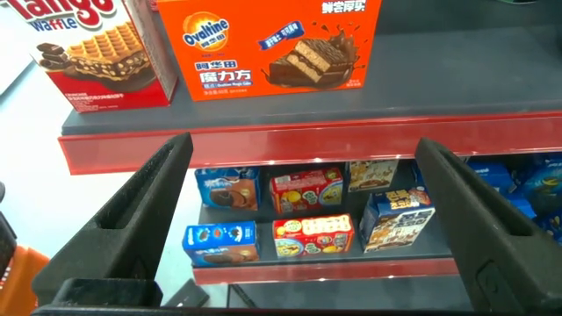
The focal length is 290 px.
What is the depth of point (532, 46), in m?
0.33
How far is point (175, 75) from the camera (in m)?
0.28
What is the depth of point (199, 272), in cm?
57.7
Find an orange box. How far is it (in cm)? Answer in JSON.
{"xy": [256, 47], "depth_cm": 23.7}
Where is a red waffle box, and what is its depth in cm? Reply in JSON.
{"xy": [314, 235], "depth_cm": 53.4}
